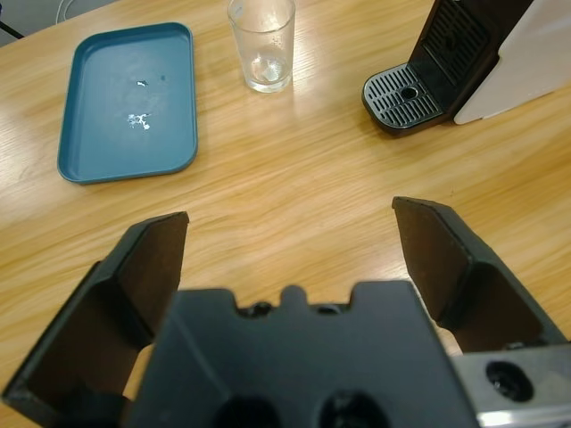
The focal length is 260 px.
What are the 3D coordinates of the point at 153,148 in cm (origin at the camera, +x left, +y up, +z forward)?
(17.0, 10.3, 32.8)

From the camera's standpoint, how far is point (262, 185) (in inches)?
12.40

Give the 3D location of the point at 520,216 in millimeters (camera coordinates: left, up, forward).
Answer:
(-260, 17, 298)

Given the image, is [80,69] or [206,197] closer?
[206,197]

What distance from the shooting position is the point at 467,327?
0.080 metres

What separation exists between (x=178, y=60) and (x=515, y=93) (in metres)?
0.427

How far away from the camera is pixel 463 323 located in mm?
82

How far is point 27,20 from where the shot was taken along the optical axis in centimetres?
143.7

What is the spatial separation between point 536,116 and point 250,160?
0.373 meters

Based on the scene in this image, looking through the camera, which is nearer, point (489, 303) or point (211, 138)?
point (489, 303)

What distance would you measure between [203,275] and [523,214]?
0.365m

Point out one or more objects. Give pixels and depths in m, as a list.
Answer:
- tumbler [260,43]: 0.281 m

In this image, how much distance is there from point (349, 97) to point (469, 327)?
337mm

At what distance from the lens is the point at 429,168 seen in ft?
1.037

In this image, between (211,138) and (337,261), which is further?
(211,138)

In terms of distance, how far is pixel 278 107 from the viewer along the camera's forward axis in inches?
13.57

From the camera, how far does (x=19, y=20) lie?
1441mm

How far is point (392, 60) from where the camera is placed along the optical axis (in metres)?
0.362
